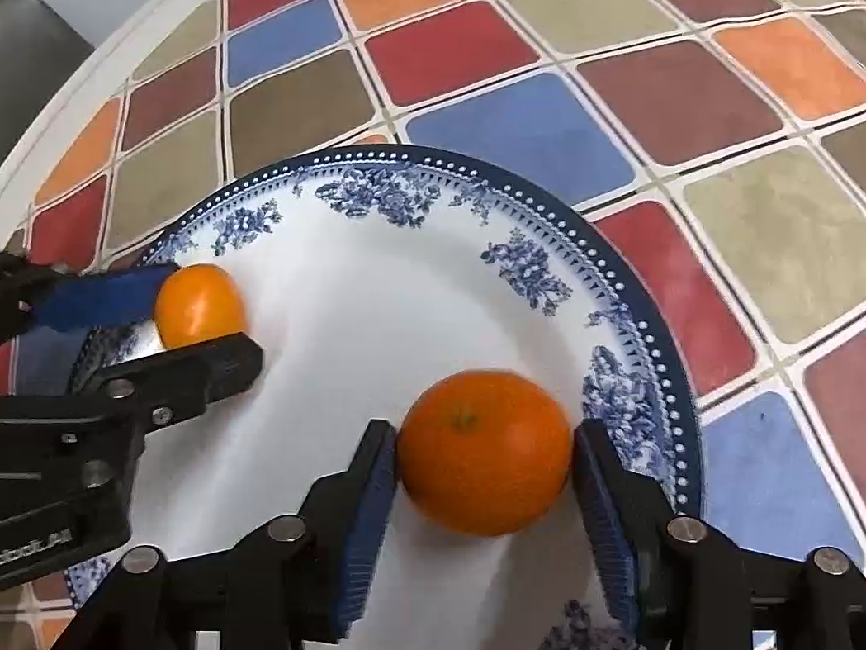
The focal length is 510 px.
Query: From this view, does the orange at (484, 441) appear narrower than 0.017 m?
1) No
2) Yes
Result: 1
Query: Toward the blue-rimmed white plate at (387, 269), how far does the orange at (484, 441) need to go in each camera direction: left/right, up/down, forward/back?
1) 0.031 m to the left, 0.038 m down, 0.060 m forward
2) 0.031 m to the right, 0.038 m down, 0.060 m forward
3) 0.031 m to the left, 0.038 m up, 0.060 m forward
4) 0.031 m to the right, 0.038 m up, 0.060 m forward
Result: 3
